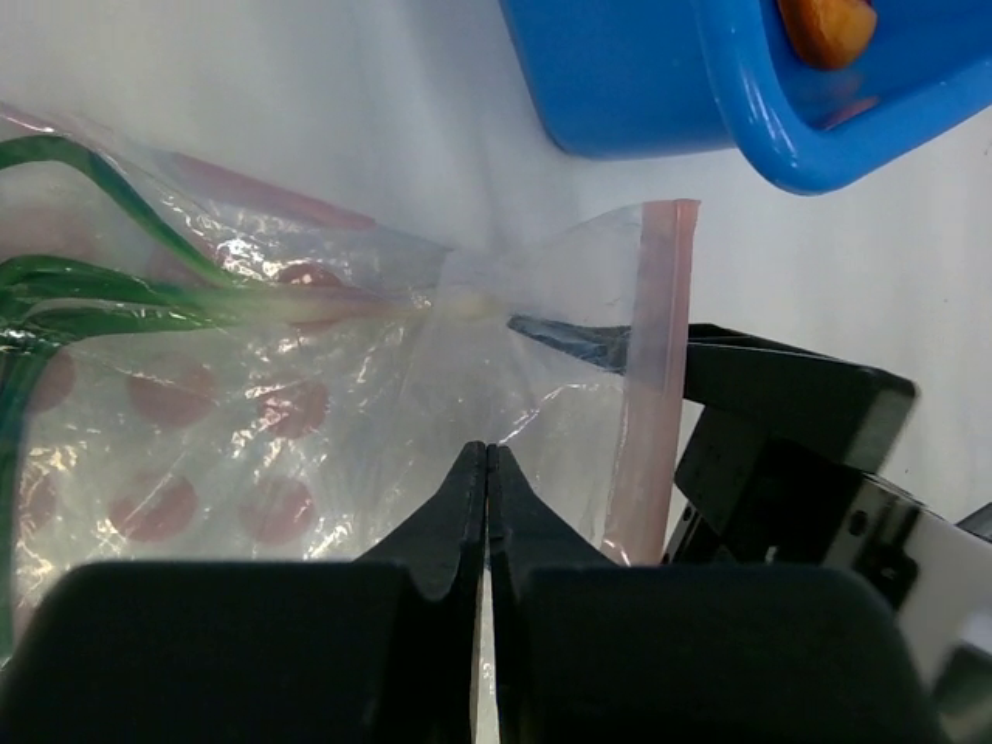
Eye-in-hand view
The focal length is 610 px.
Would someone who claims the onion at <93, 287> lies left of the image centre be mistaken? No.
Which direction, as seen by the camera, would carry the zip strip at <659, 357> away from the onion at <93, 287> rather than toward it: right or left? Right.
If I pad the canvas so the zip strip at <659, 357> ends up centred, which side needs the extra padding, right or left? Right.
